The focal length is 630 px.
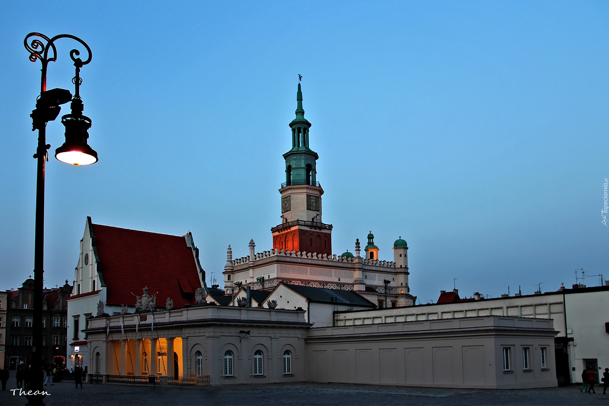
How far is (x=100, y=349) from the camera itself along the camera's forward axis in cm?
5109

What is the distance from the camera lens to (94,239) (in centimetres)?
6006

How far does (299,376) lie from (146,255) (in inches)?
950

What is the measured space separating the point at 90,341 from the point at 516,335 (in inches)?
1355

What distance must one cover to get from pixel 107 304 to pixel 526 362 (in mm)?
35985

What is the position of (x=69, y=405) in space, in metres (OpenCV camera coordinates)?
(-9.23, 7.94, 24.83)

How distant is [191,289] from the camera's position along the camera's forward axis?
62938 mm

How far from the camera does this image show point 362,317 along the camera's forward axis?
5241 centimetres

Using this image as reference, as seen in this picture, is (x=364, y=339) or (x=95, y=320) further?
(x=95, y=320)

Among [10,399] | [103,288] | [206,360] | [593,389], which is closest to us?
[10,399]

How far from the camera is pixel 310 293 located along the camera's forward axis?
178ft

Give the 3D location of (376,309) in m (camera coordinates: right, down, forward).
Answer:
(6.05, 8.91, 53.06)

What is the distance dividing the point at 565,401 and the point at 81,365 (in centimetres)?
4206

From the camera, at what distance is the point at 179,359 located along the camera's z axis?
4581cm

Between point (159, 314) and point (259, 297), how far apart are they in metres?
14.8

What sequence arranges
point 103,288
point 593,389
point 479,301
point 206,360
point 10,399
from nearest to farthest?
point 10,399, point 593,389, point 206,360, point 479,301, point 103,288

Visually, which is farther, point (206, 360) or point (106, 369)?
point (106, 369)

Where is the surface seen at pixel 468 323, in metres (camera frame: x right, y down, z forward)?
(9.48, 6.93, 36.47)

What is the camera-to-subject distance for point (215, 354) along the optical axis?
39.7m

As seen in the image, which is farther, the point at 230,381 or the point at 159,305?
the point at 159,305

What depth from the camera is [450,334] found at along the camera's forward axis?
3700 centimetres

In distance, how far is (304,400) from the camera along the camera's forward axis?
2741cm

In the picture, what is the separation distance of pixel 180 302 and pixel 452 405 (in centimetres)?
4001
